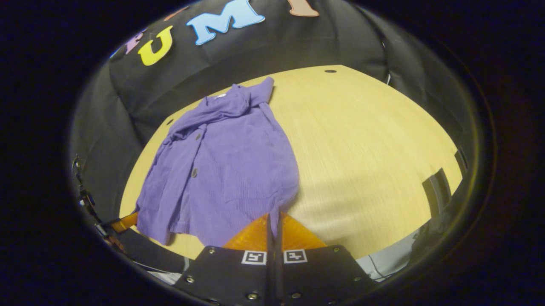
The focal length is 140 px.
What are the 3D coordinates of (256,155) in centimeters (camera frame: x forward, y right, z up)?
(20.8, -2.5, 0.2)

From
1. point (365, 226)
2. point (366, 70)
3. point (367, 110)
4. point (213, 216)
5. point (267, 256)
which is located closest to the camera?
point (267, 256)

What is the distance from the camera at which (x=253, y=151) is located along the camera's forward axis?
215 mm

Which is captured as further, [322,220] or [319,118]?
[319,118]

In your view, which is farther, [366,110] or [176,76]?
[176,76]

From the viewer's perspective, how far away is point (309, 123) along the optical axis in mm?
238

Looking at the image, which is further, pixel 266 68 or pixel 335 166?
pixel 266 68

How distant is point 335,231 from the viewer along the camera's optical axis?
0.116 meters

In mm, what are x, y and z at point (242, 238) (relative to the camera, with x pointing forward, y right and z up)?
(91, -25, -76)

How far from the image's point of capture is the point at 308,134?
221 millimetres

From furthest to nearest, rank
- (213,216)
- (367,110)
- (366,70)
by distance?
1. (366,70)
2. (367,110)
3. (213,216)

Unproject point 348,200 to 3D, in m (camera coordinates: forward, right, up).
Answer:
(0.136, 0.088, -0.058)

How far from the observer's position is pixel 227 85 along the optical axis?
0.592 m

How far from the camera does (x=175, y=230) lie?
0.151 m

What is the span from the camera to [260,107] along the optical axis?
0.294 m

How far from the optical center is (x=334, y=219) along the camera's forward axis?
0.127 meters

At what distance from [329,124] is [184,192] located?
0.953 feet

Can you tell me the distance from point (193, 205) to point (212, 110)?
268mm

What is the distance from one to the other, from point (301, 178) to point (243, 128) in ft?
0.536

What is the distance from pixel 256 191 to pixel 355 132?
188 mm

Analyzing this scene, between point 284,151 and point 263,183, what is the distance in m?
0.061

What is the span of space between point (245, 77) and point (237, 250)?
72.8 centimetres

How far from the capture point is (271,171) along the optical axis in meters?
0.182
